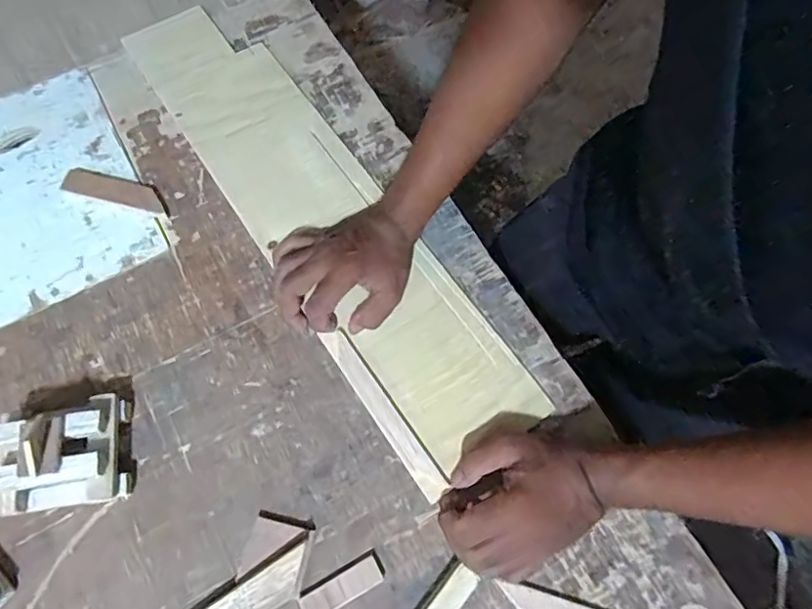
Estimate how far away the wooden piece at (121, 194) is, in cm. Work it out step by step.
Edge pixels: (62, 181), (167, 208)
True span ≈ 11.5 cm
Span in the image = sqrt((167 - 62)^2 + (208 - 181)^2) = 108 px
Focal length ≈ 560 px
Depth = focal length * true span / span in the image = 560 * 11.5 / 108 = 59.6 cm
